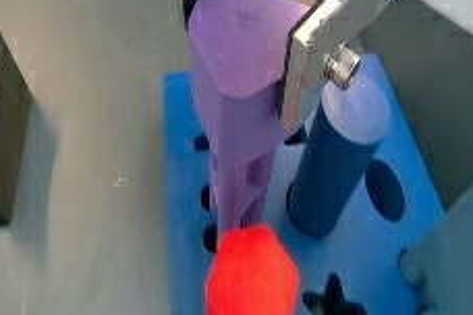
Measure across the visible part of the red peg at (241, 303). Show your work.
True span ≈ 3.8 cm
Edge pixels: (206, 303), (295, 303)
Span in the image = 295 - 206 = 89 px
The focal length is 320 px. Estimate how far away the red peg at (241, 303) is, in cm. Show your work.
Depth = focal length * true span / span in the image = 320 * 3.8 / 89 = 13.7 cm
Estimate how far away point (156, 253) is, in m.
0.293
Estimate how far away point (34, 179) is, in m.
0.321
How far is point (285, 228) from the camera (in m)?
0.256
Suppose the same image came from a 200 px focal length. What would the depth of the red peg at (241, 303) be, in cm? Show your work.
Depth = focal length * true span / span in the image = 200 * 3.8 / 89 = 8.5 cm
